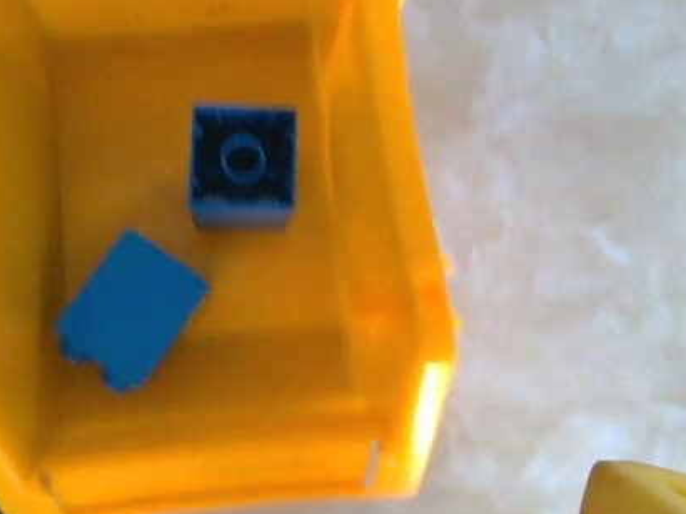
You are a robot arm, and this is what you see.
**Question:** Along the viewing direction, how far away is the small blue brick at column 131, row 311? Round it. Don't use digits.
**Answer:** Twenty centimetres.

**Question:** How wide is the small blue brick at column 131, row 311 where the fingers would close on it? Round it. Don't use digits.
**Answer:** Three centimetres.

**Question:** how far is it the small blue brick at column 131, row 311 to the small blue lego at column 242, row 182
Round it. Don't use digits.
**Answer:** Five centimetres.

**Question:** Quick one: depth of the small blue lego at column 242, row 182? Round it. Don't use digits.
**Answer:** Twenty centimetres.

